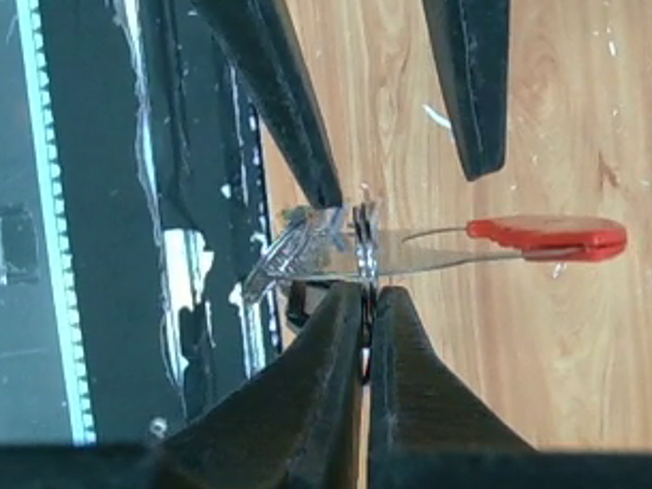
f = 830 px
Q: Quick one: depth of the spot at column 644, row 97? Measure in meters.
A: about 0.476 m
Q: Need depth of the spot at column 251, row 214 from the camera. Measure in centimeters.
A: about 50.0 cm
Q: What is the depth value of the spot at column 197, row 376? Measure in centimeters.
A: about 51.6 cm
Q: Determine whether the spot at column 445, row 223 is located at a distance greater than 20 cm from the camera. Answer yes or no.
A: yes
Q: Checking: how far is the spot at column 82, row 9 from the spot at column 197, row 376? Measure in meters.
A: about 0.226 m
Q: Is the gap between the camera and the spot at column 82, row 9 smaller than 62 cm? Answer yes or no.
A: yes
